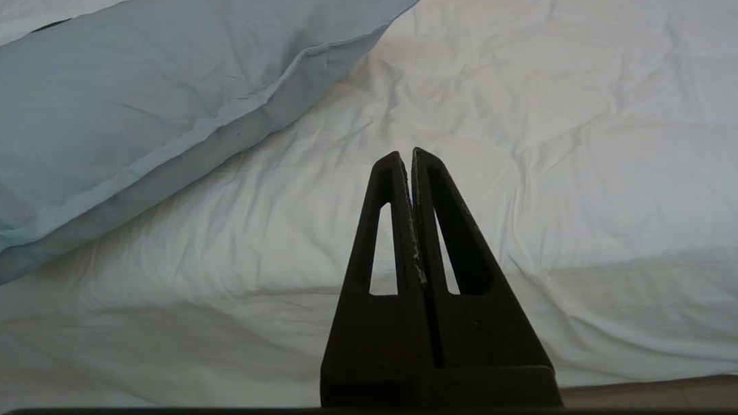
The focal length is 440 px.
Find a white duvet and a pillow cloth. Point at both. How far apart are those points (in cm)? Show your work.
White duvet: at (589, 70), depth ≈ 61.3 cm
Pillow cloth: at (92, 114), depth ≈ 35.1 cm
Difference across the image ≈ 54.3 cm
Depth difference = 61.3 − 35.1 = 26.2 cm
Straight-line distance = √(difference across the image² + depth difference²) = √(54.3² + 26.2²) = 60.3 cm
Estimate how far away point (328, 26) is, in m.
0.47
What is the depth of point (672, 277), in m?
0.43
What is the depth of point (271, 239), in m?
0.44
